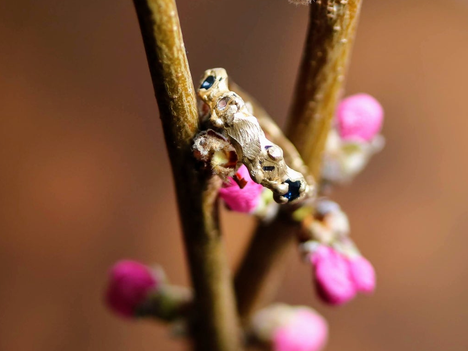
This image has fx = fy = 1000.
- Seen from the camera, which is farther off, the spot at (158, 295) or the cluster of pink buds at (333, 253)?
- The spot at (158, 295).
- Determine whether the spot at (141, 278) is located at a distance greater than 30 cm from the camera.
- No.
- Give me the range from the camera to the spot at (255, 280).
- 18.4 cm.
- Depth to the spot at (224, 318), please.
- 17.9 cm.
